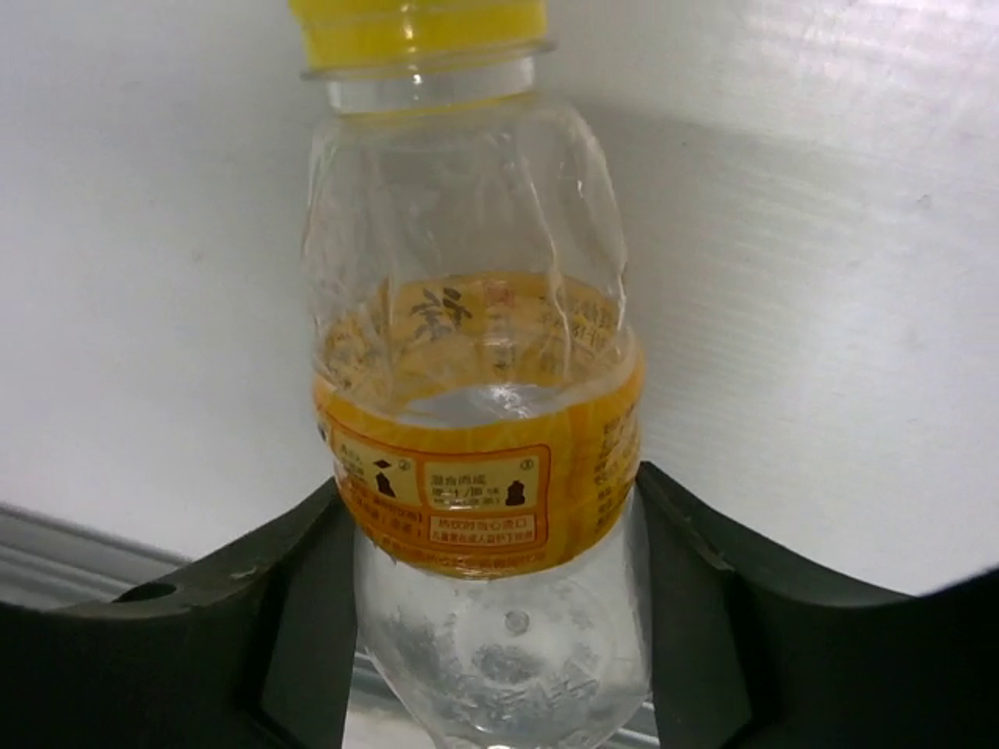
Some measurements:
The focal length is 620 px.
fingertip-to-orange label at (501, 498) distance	5cm.
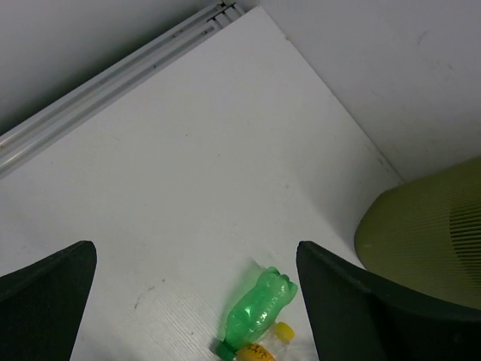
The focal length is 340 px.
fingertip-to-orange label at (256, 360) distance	40cm.
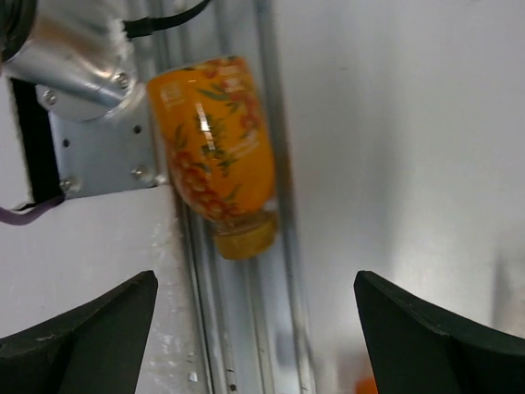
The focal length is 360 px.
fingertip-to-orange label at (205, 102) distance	10cm.
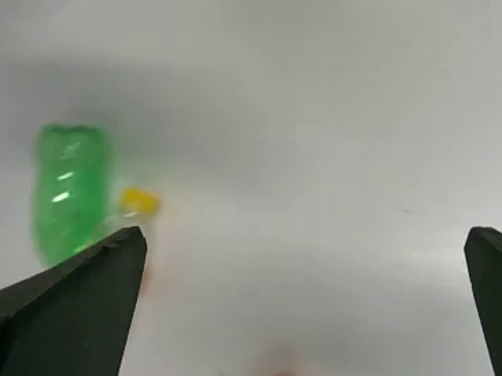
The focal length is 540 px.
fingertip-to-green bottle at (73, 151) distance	38cm.
